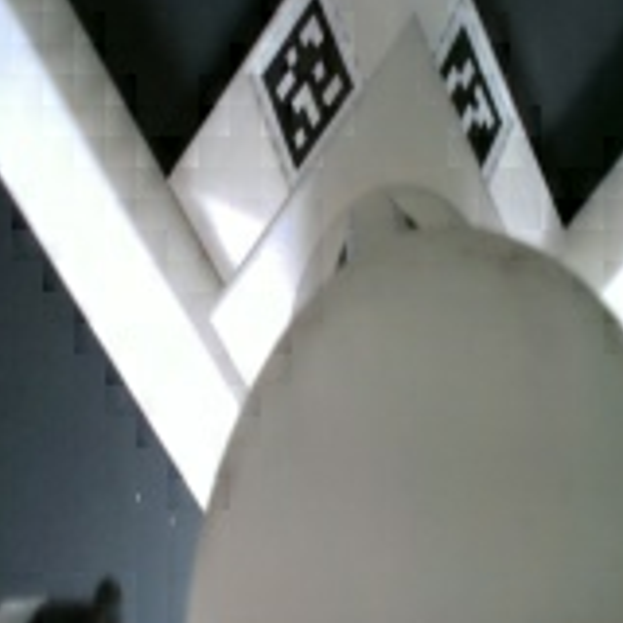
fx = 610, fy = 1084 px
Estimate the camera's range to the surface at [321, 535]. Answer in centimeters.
It's about 6.2 cm away.
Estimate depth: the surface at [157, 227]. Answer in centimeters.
I'd estimate 17.0 cm.
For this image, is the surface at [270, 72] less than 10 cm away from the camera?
No
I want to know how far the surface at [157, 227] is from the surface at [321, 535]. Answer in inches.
It comes to 4.7 in.
